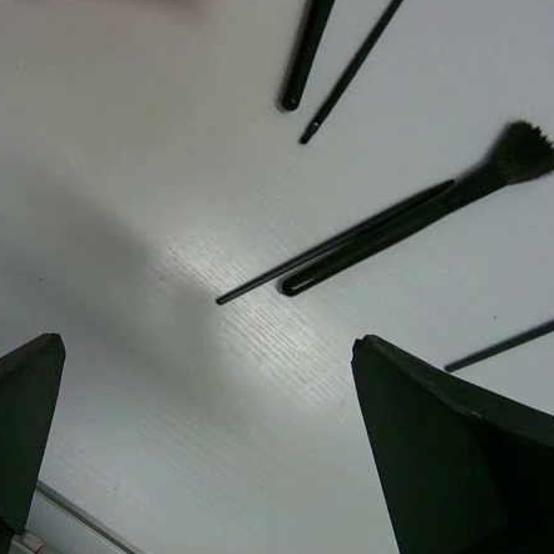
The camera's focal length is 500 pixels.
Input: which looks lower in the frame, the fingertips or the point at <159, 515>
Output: the point at <159, 515>
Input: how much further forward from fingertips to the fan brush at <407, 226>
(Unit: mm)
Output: 126 mm
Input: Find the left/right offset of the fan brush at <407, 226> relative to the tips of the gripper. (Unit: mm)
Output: 116 mm right
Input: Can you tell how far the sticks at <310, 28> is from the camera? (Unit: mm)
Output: 276 mm
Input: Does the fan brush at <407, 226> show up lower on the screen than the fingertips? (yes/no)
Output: no
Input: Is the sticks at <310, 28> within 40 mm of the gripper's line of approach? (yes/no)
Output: no
